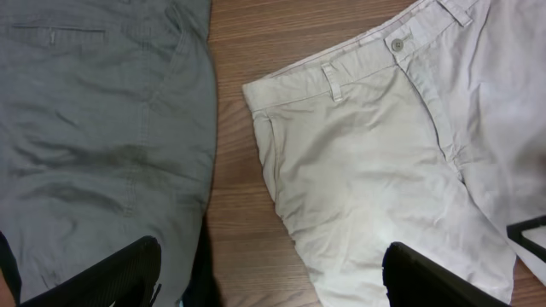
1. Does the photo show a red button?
No.
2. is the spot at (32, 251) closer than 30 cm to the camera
No.
